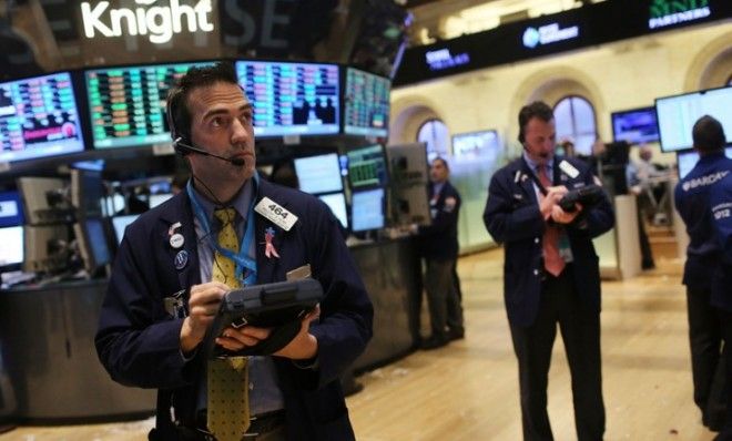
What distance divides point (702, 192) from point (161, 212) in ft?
9.60

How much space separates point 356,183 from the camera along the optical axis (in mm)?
6953

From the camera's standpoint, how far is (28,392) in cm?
507

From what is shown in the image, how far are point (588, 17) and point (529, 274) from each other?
7.09 meters

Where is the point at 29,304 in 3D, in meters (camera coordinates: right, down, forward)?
(-2.41, 0.60, 5.02)

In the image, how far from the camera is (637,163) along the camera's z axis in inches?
485

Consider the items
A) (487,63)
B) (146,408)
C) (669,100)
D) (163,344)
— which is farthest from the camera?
(487,63)

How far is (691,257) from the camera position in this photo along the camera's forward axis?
3.74 meters

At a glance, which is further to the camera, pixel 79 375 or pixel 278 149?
pixel 278 149

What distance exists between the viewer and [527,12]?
16031 millimetres

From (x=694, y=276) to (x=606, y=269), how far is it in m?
5.42

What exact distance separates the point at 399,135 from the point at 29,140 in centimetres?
1485

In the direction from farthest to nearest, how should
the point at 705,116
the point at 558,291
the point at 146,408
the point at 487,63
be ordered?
the point at 487,63
the point at 146,408
the point at 705,116
the point at 558,291

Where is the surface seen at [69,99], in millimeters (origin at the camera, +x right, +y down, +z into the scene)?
(-2336, -956, 5516)

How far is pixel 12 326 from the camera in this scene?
506 cm

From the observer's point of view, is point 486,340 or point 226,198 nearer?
point 226,198

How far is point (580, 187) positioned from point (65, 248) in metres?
4.06

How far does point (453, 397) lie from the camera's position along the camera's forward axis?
4.80m

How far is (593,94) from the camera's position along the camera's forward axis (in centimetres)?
1579

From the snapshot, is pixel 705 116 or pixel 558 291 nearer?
pixel 558 291

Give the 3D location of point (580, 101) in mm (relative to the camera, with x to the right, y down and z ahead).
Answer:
(5102, -2835, 16656)

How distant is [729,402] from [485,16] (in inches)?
592

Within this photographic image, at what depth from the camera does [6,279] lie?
5762 millimetres
